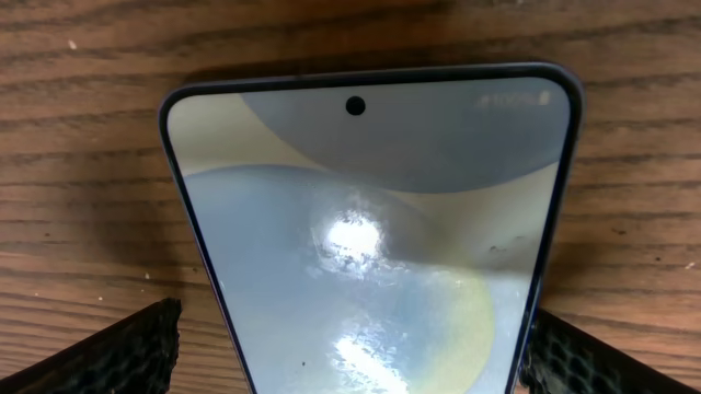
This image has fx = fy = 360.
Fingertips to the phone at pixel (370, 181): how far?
44 mm
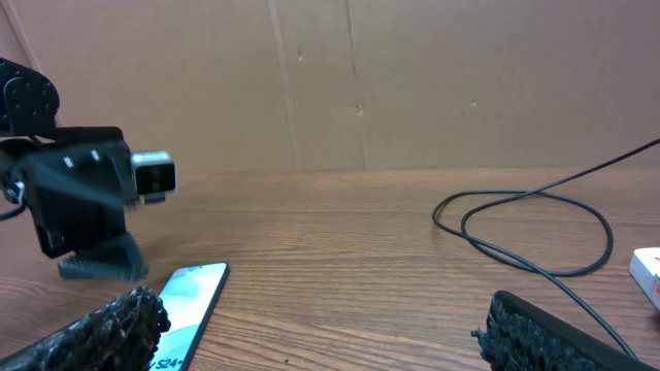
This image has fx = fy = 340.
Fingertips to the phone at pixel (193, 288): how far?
353 mm
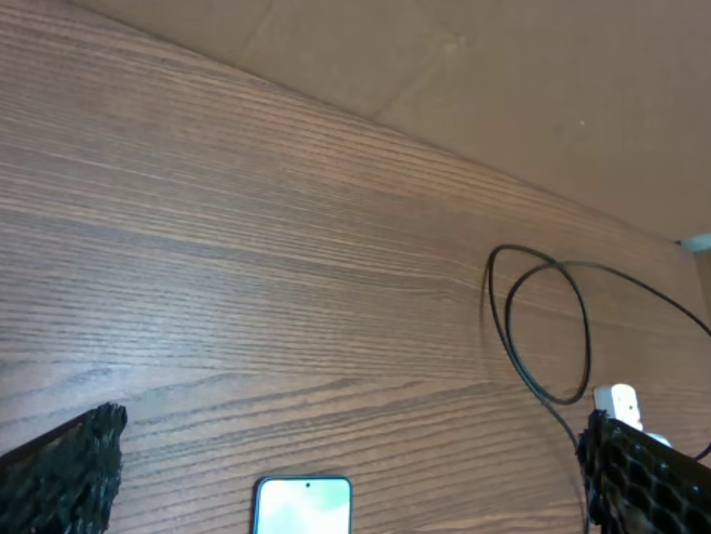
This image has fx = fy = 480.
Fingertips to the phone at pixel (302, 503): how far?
277 mm
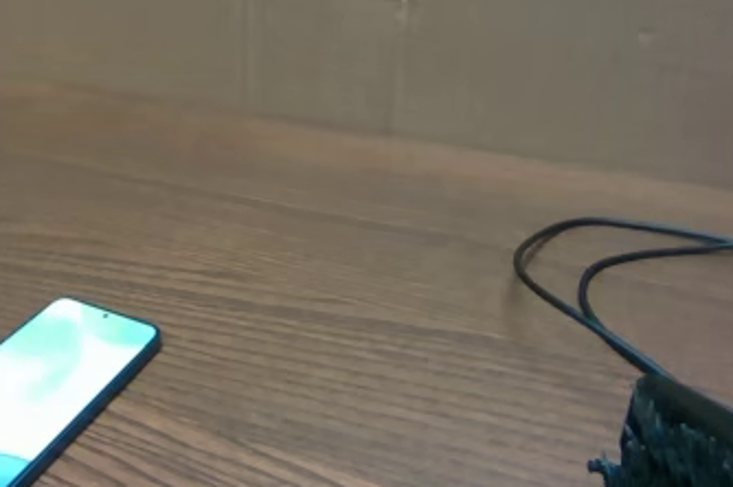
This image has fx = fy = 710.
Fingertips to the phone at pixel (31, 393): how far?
293 mm
